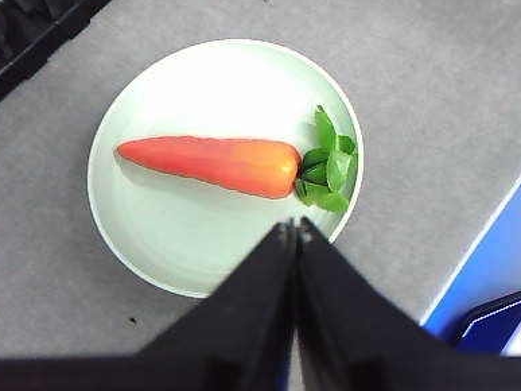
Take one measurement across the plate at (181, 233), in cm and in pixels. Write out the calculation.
Actual size ≈ 20.1 cm
Opposite edges: (94, 216), (349, 104)
Size in pixels = √((349 − 94)² + (216 − 104)²) = 279 px
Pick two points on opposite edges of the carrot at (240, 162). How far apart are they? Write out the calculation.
Actual size ≈ 12.4 cm
Opposite edges: (137, 140), (296, 174)
Size in pixels = √((296 − 137)² + (174 − 140)²) = 163 px
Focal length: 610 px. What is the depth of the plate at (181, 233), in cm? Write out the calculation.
Depth = focal length × actual size ÷ size in pixels = 610 × 20.1 ÷ 279 = 43.9 cm
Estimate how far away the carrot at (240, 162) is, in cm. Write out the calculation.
Depth = focal length × actual size ÷ size in pixels = 610 × 12.4 ÷ 163 = 46.4 cm
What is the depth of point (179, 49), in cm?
51.7
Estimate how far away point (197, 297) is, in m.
0.407
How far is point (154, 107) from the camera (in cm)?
48.2
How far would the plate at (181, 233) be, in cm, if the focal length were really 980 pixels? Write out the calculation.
Depth = focal length × actual size ÷ size in pixels = 980 × 20.1 ÷ 279 = 70.6 cm
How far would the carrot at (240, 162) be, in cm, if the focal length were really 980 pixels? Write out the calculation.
Depth = focal length × actual size ÷ size in pixels = 980 × 12.4 ÷ 163 = 74.6 cm
